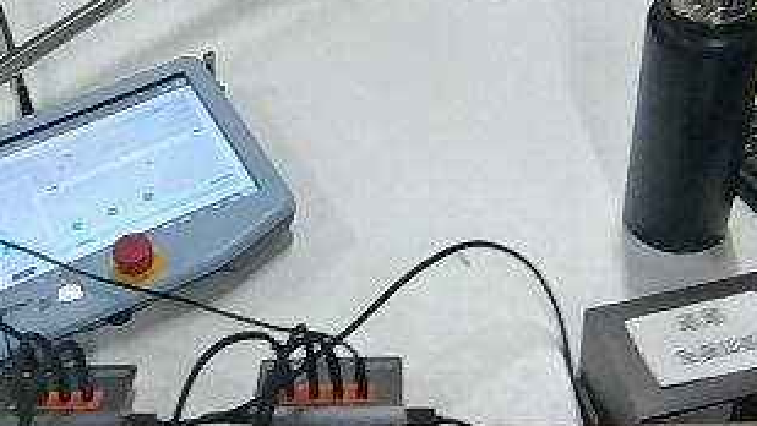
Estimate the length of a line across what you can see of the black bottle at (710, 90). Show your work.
Actual span ≈ 6.9 cm
Edges: (641, 81), (753, 97)
Apparent span = √((753 − 641)² + (97 − 81)²) = 113 px
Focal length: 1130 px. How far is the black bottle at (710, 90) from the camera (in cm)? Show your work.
Depth = focal length × actual span ÷ apparent span = 1130 × 6.9 ÷ 113 = 69.0 cm
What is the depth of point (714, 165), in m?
0.708
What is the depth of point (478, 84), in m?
0.931
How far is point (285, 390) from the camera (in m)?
0.660
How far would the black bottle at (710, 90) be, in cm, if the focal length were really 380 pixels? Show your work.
Depth = focal length × actual span ÷ apparent span = 380 × 6.9 ÷ 113 = 23.2 cm
